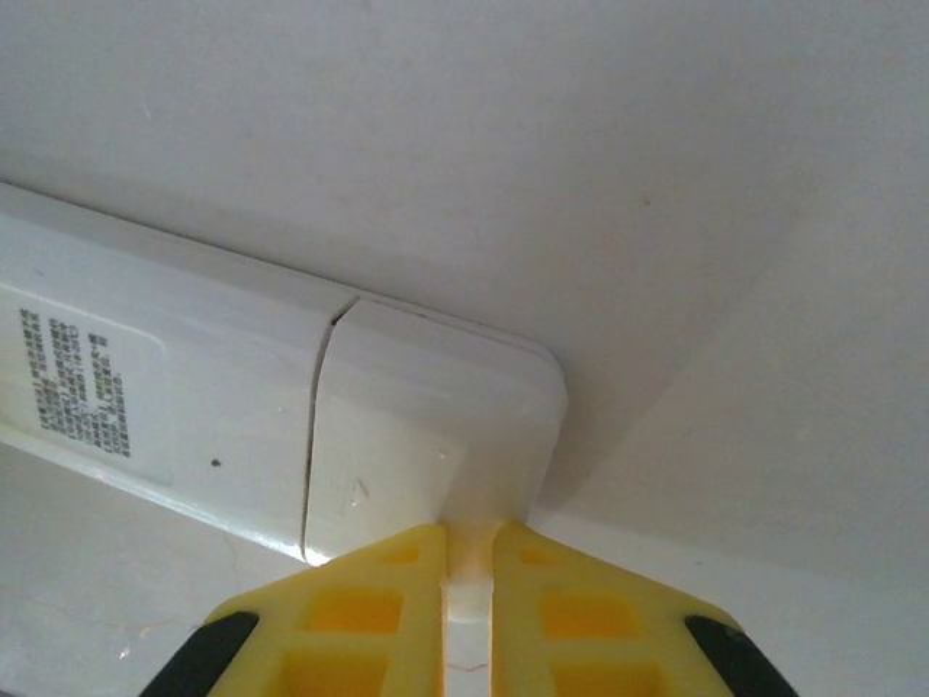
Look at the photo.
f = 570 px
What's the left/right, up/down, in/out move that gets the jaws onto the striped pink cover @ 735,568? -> Striped pink cover not found.
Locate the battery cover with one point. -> 420,421
